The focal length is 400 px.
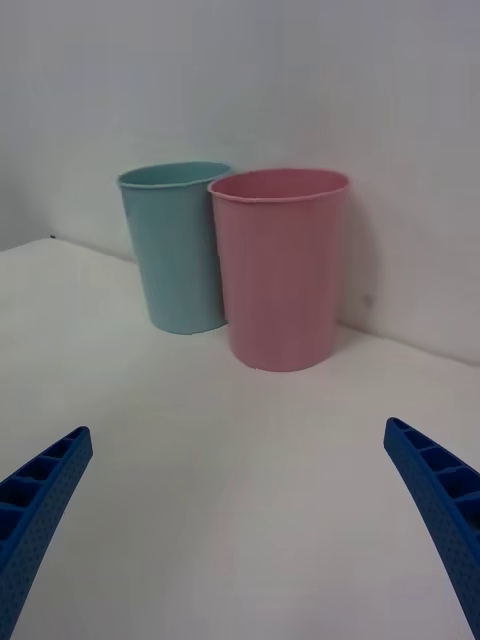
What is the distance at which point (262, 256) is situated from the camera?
431 millimetres

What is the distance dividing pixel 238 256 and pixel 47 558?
1.106ft

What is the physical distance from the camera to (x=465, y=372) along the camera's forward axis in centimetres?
48.4

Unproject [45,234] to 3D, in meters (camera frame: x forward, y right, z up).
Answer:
(1.086, -0.529, 0.246)

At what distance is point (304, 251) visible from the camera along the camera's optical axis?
424mm

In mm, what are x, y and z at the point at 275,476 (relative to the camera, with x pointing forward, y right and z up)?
(375, 38, -147)

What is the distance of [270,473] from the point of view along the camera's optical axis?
377 mm

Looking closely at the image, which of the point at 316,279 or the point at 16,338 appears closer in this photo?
the point at 316,279

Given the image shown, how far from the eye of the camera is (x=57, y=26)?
691 mm

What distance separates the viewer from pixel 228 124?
1.846ft

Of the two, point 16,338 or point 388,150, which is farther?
point 16,338

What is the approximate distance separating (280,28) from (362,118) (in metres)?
0.15

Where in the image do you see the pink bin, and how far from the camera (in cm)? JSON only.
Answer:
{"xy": [283, 271], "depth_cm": 43.5}

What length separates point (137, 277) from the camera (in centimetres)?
78.9

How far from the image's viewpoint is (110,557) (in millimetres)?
318

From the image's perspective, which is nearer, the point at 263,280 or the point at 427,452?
the point at 427,452

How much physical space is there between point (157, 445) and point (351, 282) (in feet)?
1.11

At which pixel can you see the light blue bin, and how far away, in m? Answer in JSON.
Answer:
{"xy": [180, 251], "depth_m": 0.527}

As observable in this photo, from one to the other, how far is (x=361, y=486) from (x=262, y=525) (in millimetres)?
99
